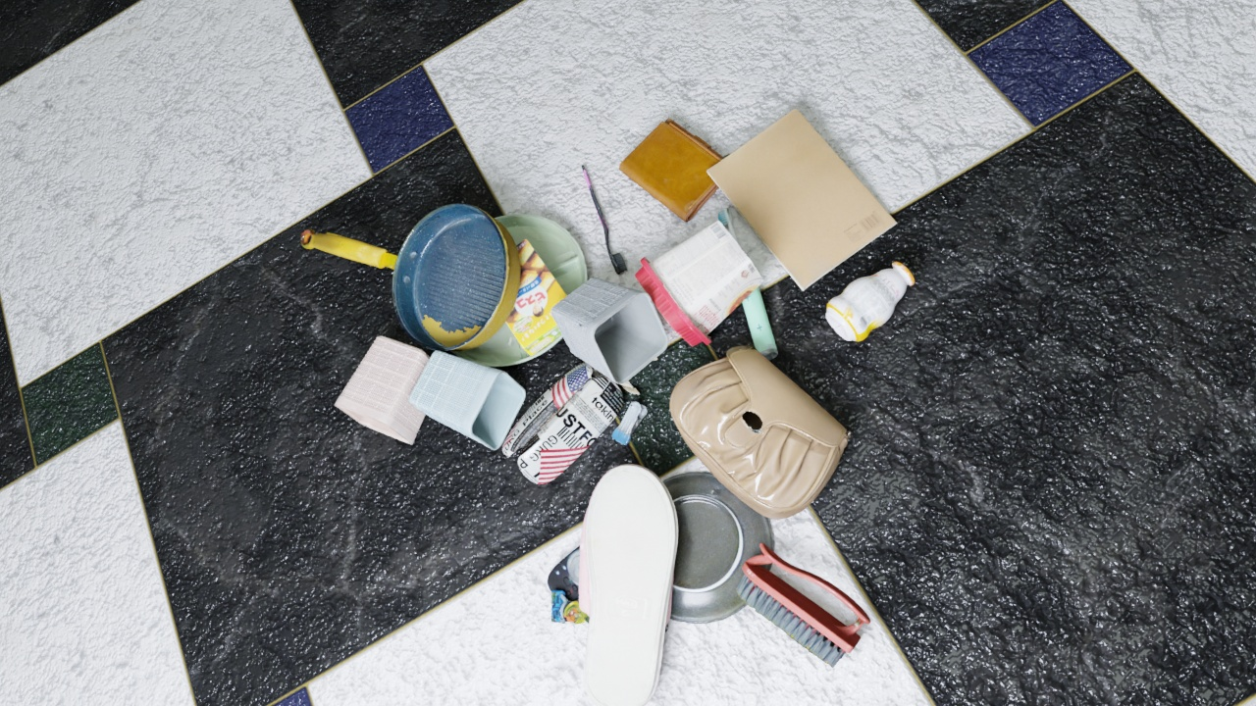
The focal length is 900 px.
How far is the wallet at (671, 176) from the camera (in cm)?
124.2
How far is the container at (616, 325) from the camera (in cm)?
111.4
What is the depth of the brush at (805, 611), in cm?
98.8
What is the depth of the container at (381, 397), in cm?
119.7
